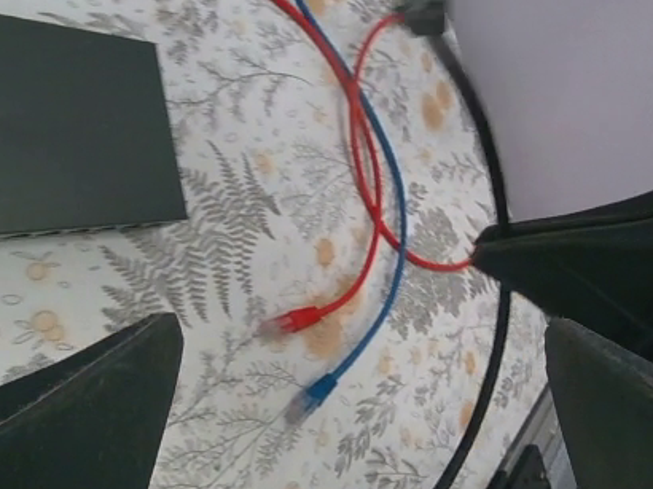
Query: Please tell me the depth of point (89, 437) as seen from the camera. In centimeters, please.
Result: 10.4 cm
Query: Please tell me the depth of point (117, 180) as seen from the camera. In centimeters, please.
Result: 31.9 cm
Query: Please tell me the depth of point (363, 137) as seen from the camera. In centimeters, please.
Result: 52.7 cm
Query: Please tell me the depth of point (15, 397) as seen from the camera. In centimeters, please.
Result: 9.5 cm
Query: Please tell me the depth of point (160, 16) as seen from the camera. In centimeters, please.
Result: 38.8 cm
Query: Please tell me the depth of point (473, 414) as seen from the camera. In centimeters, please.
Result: 55.8 cm
